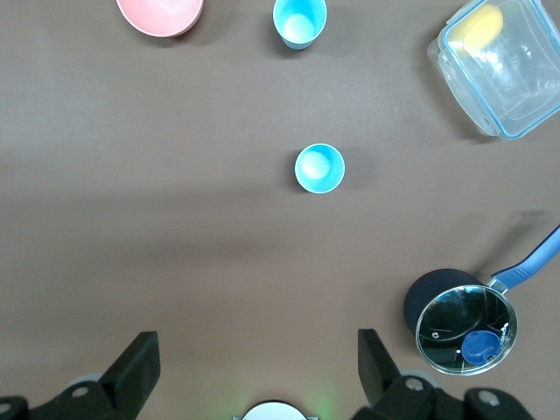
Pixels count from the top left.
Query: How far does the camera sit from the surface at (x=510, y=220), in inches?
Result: 24.2in
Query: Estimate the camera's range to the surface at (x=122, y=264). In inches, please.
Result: 25.7in
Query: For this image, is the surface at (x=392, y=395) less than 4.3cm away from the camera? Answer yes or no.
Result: no
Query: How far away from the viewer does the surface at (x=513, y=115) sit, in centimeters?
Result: 51.8cm
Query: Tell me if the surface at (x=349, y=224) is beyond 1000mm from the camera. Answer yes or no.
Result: no
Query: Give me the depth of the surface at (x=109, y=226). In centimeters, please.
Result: 63.7cm
